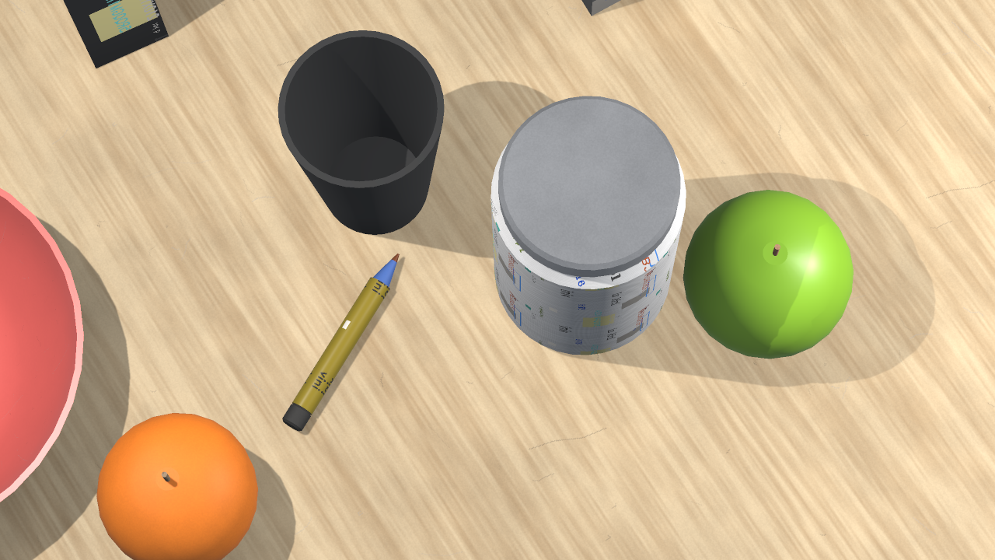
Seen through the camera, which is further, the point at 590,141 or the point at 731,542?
the point at 731,542

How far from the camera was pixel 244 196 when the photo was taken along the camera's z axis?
120.7cm

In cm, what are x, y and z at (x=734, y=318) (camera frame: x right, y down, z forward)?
(10.6, 1.7, 113.0)

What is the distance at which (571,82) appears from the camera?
1221 mm

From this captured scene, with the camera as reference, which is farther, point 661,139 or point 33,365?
point 33,365

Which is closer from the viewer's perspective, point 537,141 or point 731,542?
point 537,141

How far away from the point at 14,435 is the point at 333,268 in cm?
16.7

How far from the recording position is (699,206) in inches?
47.38

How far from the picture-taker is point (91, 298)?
1.20 meters

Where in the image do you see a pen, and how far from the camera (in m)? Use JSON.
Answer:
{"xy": [340, 348], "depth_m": 1.176}

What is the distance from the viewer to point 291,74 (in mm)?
1107

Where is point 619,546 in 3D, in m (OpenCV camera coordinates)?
(0.056, 0.122, 1.161)

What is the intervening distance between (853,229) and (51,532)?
1.317 feet

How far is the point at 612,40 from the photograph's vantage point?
122.6 cm

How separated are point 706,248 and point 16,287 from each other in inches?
12.67

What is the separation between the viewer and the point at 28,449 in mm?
1147

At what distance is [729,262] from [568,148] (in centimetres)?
11.0

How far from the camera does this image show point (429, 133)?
115.0cm
